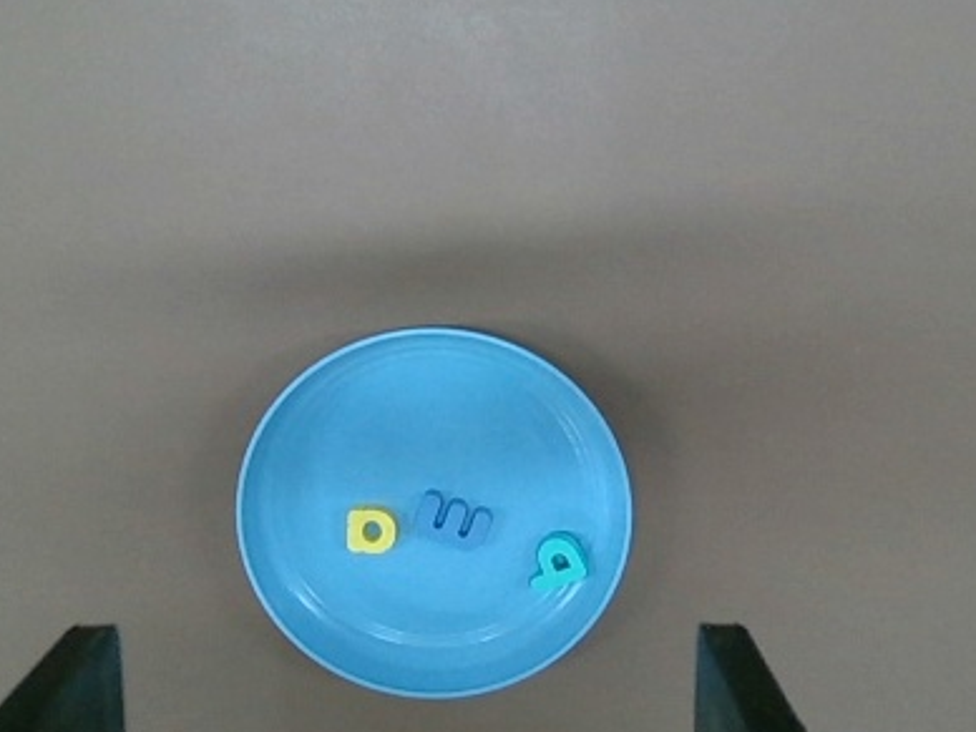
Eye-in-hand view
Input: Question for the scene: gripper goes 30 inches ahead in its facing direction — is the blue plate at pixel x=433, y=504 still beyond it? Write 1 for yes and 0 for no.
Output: 0
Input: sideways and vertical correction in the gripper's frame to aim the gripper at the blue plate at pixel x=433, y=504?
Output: left: 0.4 inches; down: 3.4 inches
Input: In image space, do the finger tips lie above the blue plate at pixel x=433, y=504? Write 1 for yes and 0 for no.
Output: 0
